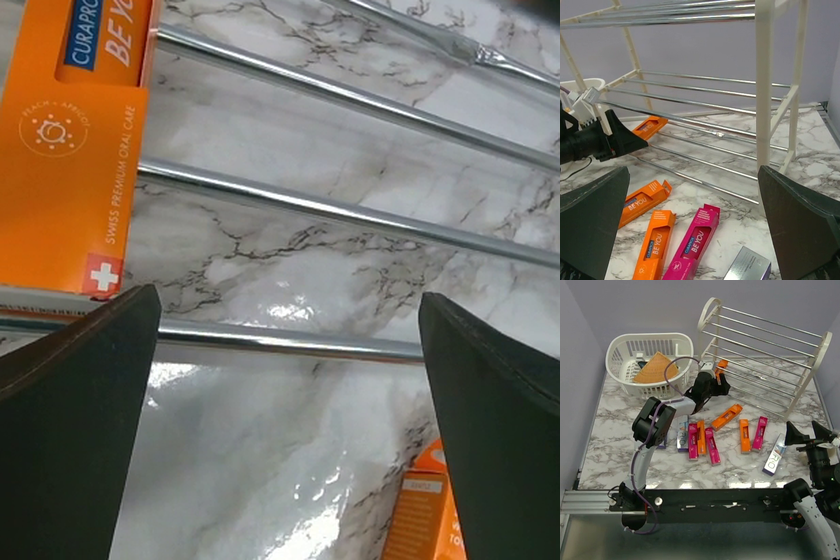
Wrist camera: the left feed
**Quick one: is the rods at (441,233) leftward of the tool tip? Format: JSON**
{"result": false}

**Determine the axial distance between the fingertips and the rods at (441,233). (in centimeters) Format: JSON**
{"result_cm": 9.6}

